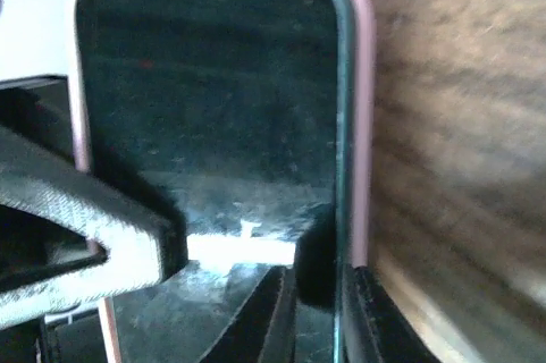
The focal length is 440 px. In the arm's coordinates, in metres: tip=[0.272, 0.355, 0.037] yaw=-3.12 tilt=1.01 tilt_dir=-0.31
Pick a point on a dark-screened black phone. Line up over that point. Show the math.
Dark-screened black phone: at (211, 76)
Spot straight below the gripper: (328, 289)
Offset right in the image ≈ -0.018 m
Offset up in the image ≈ 0.046 m
Image right, in the arm's axes = (cos(yaw), sin(yaw)) = (cos(-3.12), sin(-3.12)) = (-1.000, -0.022)
Image up, in the arm's axes = (-sin(yaw), cos(yaw)) = (0.022, -1.000)
Move = offset right × image right + offset up × image up = -0.018 × (-1.000, -0.022) + 0.046 × (0.022, -1.000) = (0.019, -0.046) m
New position = tip + move = (0.272, 0.355) + (0.019, -0.046) = (0.291, 0.309) m
Length of the move = √(0.019² + (-0.046)²) = 0.050 m
Already lined up (within 0.02 m)? 0.050 ≥ 0.02, so no
